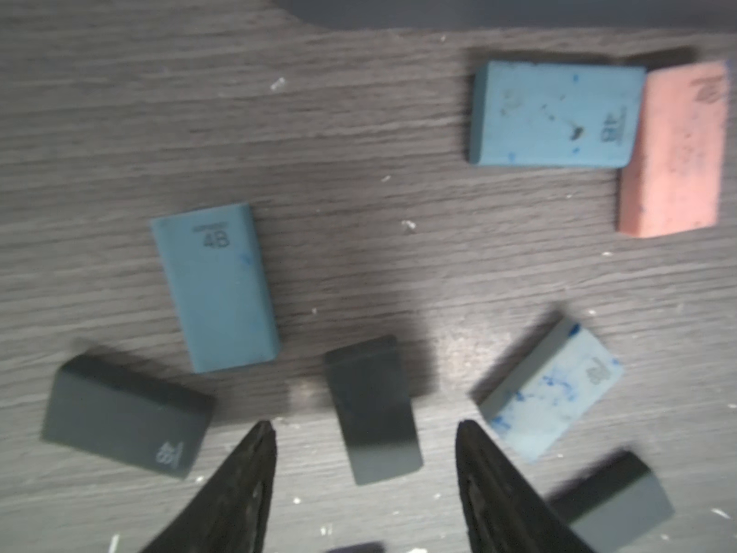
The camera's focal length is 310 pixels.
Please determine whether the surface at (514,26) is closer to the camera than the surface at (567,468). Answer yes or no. Yes.
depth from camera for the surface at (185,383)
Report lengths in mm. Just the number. 100
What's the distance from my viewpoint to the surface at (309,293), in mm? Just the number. 98
